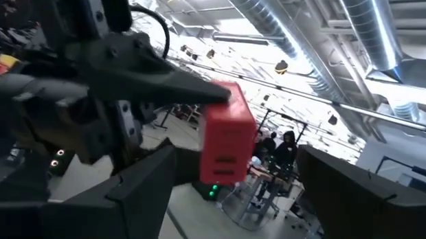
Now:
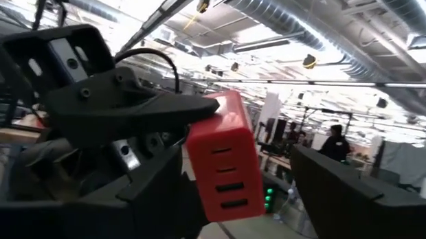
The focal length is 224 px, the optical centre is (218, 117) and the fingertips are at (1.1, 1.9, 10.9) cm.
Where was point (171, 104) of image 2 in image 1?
[190, 83]
